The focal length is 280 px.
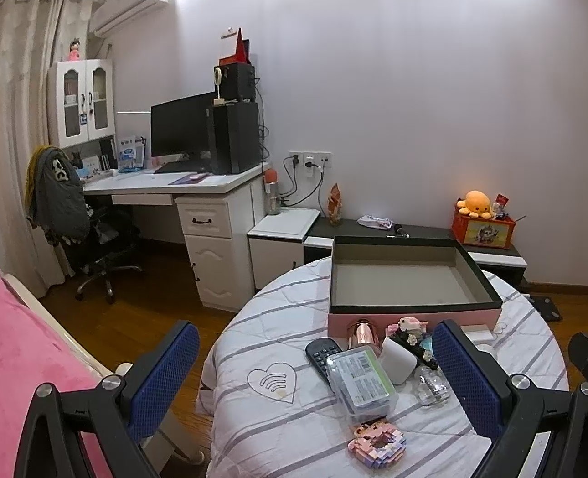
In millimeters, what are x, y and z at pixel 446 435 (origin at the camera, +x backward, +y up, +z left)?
(-226, -225, -170)

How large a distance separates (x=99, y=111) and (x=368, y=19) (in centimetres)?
210.8

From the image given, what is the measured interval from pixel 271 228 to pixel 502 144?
4.568 ft

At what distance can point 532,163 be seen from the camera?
1154 mm

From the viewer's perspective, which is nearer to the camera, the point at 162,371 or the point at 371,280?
the point at 162,371

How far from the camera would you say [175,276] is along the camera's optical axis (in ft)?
6.16

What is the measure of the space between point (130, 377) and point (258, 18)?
6.037 feet

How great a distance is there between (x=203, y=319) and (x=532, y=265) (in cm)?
211.6

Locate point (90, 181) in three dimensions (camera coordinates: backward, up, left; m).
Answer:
(-1.706, 0.435, 1.567)

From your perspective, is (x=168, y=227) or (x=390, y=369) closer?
(x=390, y=369)

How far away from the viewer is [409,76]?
1222 millimetres

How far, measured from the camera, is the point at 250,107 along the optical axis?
4.549 feet

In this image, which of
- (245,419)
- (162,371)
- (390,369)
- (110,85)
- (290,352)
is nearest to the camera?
(162,371)

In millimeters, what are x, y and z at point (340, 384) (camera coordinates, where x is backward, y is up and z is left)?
(-280, -162, -50)

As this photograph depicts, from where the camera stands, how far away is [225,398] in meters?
0.31

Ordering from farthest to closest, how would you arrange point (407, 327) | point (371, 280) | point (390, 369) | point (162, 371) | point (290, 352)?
point (371, 280), point (290, 352), point (407, 327), point (390, 369), point (162, 371)

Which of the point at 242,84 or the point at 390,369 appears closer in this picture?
the point at 390,369

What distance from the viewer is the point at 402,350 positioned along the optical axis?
315mm

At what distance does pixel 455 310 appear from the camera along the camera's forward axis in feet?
1.18

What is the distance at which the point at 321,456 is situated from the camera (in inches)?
9.10

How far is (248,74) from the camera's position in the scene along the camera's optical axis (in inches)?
51.69

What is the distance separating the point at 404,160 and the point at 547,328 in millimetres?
1255

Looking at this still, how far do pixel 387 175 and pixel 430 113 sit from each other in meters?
0.44
